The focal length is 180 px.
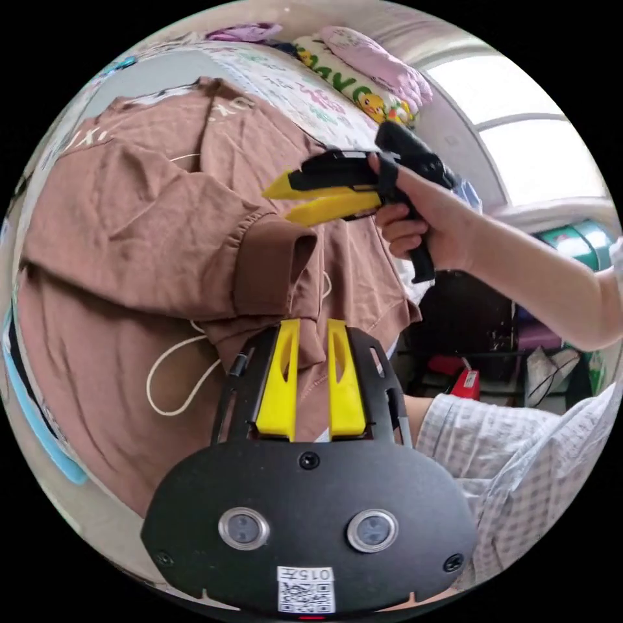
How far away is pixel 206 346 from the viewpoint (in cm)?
14.4

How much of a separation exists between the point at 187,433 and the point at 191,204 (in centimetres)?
21.7

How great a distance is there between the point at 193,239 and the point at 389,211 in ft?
0.574

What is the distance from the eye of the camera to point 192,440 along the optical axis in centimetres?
12.1

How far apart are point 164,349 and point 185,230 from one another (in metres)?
0.108

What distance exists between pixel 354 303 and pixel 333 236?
0.097 m

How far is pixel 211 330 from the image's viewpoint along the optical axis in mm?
130

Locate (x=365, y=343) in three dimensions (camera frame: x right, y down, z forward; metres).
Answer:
(0.029, 0.014, 0.099)

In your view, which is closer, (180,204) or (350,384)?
(350,384)

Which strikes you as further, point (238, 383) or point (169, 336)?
point (169, 336)

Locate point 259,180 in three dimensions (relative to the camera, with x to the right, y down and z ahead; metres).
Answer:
(-0.067, -0.169, 0.180)

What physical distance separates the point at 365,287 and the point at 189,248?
23.3cm

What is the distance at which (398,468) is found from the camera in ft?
0.136

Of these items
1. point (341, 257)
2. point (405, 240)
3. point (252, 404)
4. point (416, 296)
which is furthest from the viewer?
point (416, 296)

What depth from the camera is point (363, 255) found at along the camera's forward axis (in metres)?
0.283

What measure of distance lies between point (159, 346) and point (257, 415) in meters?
0.124

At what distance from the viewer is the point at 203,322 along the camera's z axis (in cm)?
13.1

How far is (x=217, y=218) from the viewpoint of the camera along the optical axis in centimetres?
14.3

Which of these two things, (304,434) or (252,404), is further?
(304,434)

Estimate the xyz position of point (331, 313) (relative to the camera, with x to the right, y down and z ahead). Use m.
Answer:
(0.021, -0.005, 0.223)

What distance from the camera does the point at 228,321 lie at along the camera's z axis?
0.430 feet

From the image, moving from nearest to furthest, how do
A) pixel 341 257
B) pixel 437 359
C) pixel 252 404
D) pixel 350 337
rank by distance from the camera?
1. pixel 252 404
2. pixel 350 337
3. pixel 341 257
4. pixel 437 359

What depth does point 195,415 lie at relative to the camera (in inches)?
5.03
